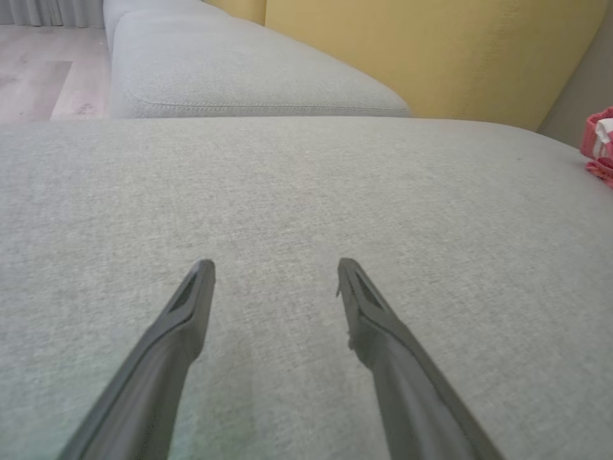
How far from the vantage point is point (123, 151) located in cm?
19.3

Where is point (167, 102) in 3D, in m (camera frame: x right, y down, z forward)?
(-0.202, -0.187, 0.445)

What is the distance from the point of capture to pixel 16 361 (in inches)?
3.23

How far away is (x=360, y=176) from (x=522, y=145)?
10.80 inches

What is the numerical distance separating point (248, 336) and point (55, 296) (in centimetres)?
7.1

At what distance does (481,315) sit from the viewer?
5.49 inches

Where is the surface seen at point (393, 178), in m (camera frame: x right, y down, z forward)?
(0.059, -0.035, 0.224)

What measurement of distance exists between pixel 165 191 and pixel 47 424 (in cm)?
11.7

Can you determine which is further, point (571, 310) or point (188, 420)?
point (571, 310)

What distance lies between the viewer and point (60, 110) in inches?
43.71

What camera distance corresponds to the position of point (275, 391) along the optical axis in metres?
0.10

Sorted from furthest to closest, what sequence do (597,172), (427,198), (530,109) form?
1. (530,109)
2. (597,172)
3. (427,198)

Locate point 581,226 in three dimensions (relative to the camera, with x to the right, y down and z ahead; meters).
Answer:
(0.192, -0.002, 0.231)

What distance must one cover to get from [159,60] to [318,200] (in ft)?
1.73

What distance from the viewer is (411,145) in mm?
294

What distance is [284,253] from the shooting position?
0.14 metres

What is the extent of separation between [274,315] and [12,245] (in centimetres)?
11.2

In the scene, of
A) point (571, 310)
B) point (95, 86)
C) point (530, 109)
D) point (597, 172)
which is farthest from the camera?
point (95, 86)

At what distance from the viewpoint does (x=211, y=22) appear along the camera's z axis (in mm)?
917

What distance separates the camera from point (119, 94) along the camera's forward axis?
0.48 meters

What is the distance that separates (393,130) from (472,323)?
247mm

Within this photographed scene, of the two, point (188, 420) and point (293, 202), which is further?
point (293, 202)
